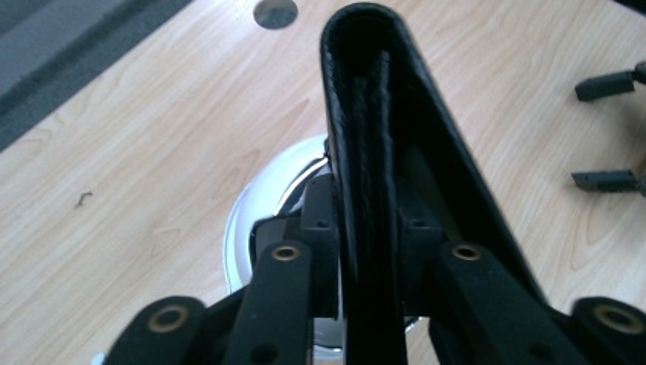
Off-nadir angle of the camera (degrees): 19
